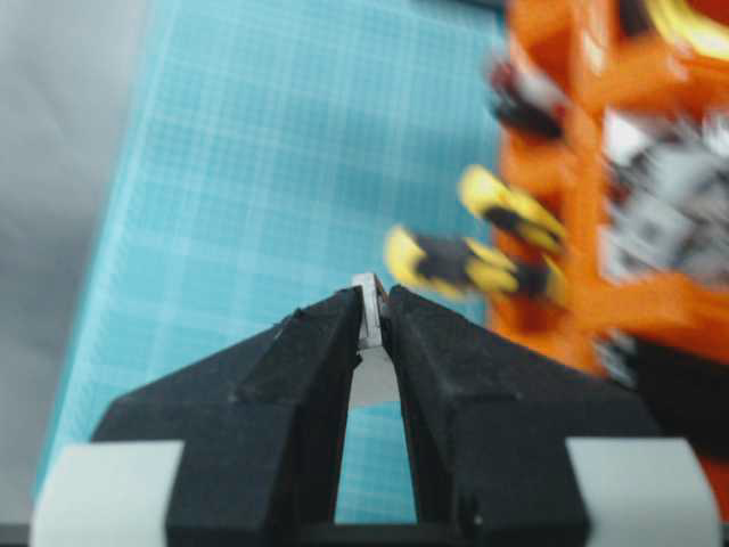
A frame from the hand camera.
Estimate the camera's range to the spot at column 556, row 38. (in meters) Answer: The spot at column 556, row 38 has a depth from the camera of 0.445m.
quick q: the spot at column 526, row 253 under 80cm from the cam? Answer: yes
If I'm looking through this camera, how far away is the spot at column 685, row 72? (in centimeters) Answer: The range from the camera to the spot at column 685, row 72 is 31.2cm.
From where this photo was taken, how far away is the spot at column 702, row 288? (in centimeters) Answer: In this image, the depth of the spot at column 702, row 288 is roughly 28.5cm.
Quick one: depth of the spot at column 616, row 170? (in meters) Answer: The spot at column 616, row 170 is at a depth of 0.329m.
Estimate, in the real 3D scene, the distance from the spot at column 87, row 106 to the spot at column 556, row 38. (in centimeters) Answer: From the spot at column 87, row 106 to the spot at column 556, row 38 it is 34.3cm.
